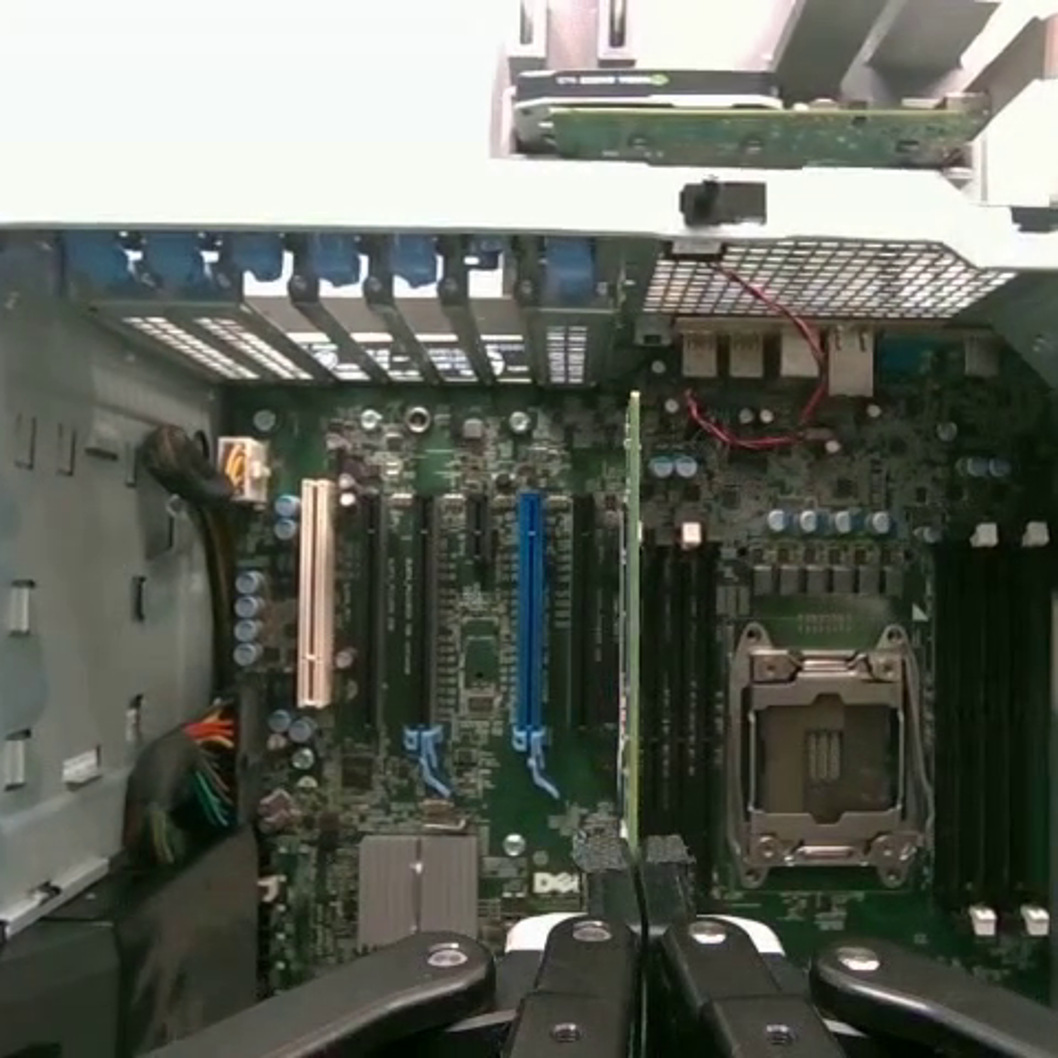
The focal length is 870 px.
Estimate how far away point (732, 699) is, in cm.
34.1
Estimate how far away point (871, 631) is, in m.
0.35
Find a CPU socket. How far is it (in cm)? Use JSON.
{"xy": [818, 717], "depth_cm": 34.1}
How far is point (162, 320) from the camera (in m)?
0.25
